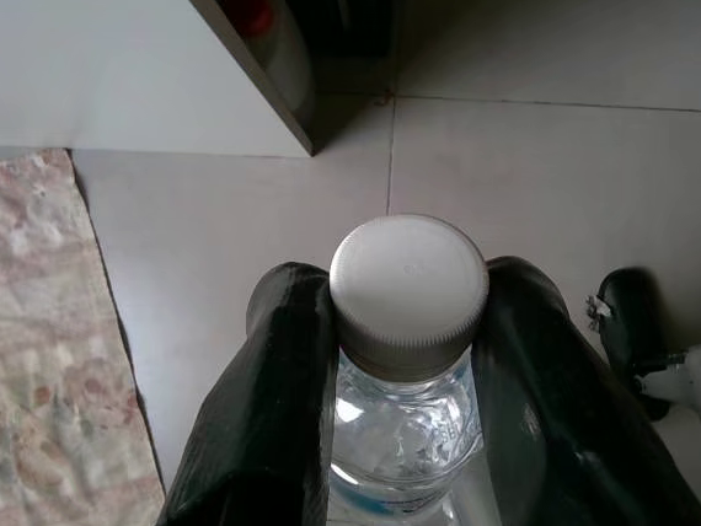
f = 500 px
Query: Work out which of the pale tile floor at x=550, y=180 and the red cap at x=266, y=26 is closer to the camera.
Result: It looks like the red cap is nearer.
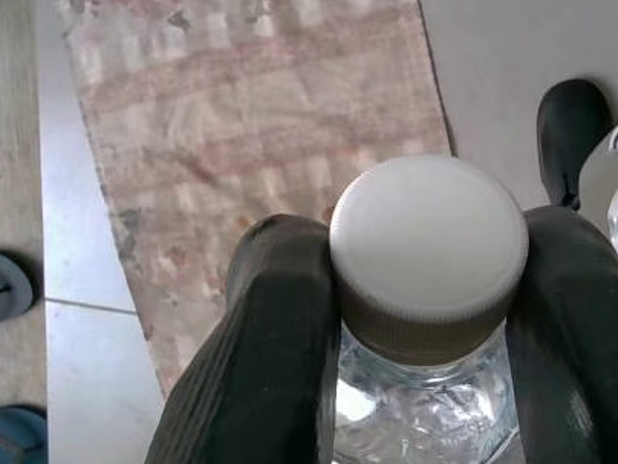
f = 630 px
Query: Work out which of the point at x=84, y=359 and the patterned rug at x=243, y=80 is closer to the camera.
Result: It looks like the patterned rug at x=243, y=80 is nearer.
